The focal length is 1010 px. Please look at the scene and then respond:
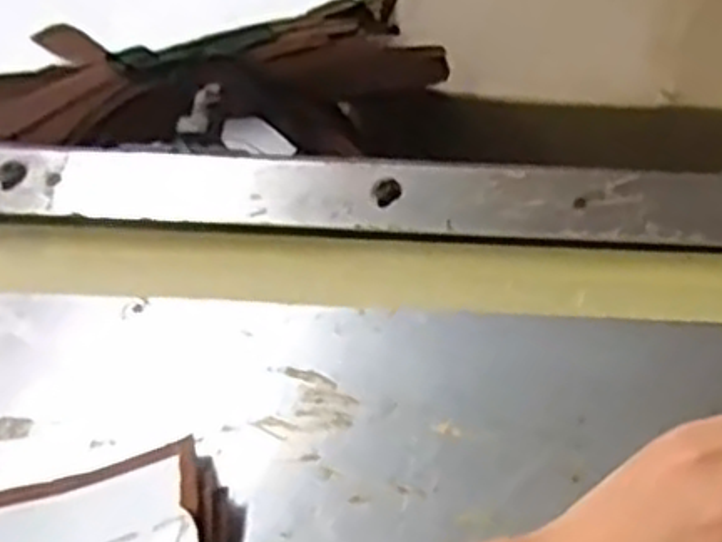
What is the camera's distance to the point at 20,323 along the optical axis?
51.5 cm

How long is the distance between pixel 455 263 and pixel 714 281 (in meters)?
0.119

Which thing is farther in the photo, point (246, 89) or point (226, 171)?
point (246, 89)

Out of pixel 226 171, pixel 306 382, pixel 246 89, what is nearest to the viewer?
pixel 306 382

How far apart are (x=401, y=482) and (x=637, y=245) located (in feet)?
0.483

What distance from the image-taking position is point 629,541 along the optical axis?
256mm

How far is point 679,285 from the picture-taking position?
43.1 centimetres

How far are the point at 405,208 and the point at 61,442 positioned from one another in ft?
0.581

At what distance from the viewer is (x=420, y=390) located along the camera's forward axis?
1.449 feet

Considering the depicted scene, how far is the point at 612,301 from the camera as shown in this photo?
43.7cm

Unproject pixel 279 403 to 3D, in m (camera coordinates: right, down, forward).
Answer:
(-0.032, 0.058, 0.450)

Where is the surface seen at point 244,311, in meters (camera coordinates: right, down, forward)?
(-0.048, 0.020, 0.483)

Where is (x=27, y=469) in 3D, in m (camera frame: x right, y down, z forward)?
(-0.133, 0.084, 0.462)

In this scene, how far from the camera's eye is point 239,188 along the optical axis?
1.675 ft

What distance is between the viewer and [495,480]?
403mm

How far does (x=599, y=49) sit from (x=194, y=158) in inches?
14.34

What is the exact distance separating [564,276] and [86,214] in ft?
0.759

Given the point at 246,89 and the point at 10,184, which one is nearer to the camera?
the point at 10,184

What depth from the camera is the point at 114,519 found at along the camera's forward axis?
0.421 meters

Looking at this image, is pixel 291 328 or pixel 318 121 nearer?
pixel 291 328

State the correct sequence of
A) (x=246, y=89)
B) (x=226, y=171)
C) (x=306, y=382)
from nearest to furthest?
(x=306, y=382)
(x=226, y=171)
(x=246, y=89)

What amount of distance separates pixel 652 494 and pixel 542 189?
23.2 cm

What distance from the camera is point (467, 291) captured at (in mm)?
461
